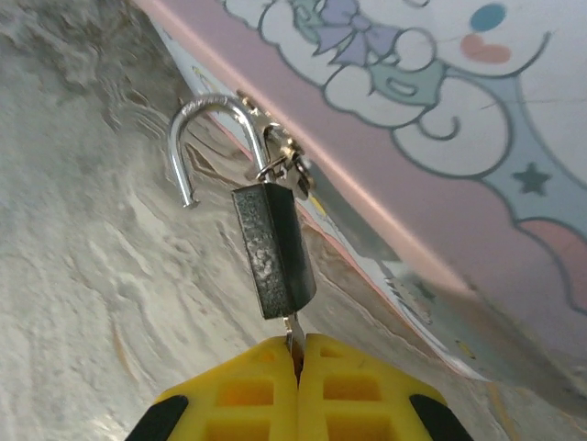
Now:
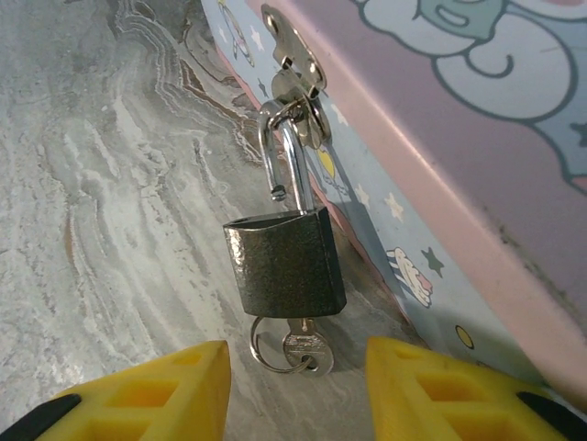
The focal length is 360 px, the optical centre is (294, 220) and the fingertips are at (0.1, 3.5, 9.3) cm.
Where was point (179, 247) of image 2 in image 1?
[229, 335]
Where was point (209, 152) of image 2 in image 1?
[235, 233]
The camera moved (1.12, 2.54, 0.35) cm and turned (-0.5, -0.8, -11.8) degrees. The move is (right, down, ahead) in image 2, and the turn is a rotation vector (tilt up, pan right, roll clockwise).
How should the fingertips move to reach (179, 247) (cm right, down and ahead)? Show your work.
Same point in image 1: (229, 335)
Lens distortion: small
Without the rotation = (229, 335) rotated by (0.5, 0.8, 11.8) degrees = (213, 316)
Parallax in y = 316 - 247 = 69 px
Pixels from centre = 316 - 220 = 96 px
Depth = (focal length * move down - pixels from centre * move ahead) / parallax = (360 * 2.54 - 96 * 0.35) / 69 = (914.4 - 33.6) / 69 = 880.8 / 69 = 12.8 cm
Right of the camera = (x - centre x) * depth / focal length = (179 - 294) * 12.8 / 360 = -4.1 cm
Down from the camera = (y - centre y) * depth / focal length = (247 - 220) * 12.8 / 360 = 1.0 cm
From the fingertips = (right, down, depth) - fingertips = (-4.1, 1.0, 12.8) - (0.1, 3.5, 9.3) = (-4.2, -2.5, 3.5) cm
Between the fingers? no
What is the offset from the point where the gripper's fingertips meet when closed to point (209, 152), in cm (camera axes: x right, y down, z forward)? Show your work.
Same point in image 1: (235, 233)
Lens distortion: small
Without the rotation = (235, 233) rotated by (0.5, 0.8, 11.8) degrees = (239, 218)
Parallax in y = 218 - 152 = 66 px
Pixels from centre = 218 - 220 = -2 px
Depth = (focal length * move down - pixels from centre * move ahead) / parallax = (360 * 2.54 - (-2) * 0.35) / 66 = (914.4 - (-0.7)) / 66 = 915.1 / 66 = 13.9 cm
Right of the camera = (x - centre x) * depth / focal length = (209 - 294) * 13.9 / 360 = -3.3 cm
Down from the camera = (y - centre y) * depth / focal length = (152 - 220) * 13.9 / 360 = -2.6 cm
From the fingertips = (right, down, depth) - fingertips = (-3.3, -2.6, 13.9) - (0.1, 3.5, 9.3) = (-3.4, -6.1, 4.6) cm
Between the fingers? no
